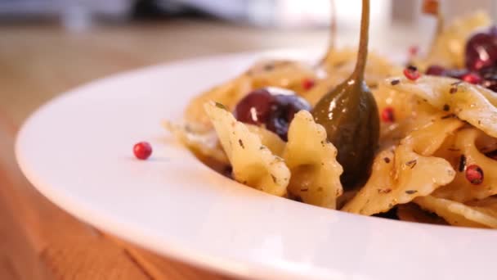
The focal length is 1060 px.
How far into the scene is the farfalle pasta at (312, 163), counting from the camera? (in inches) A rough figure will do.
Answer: Close to 10 inches.
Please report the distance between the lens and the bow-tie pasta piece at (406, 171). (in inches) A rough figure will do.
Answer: It's roughly 10 inches from the lens.
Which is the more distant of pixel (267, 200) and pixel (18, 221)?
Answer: Pixel (18, 221) is the more distant one.
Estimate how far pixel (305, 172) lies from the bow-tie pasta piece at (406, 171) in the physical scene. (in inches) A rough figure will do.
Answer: They're about 1 inch apart.
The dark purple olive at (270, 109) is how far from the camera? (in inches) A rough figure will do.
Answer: 11 inches from the camera.
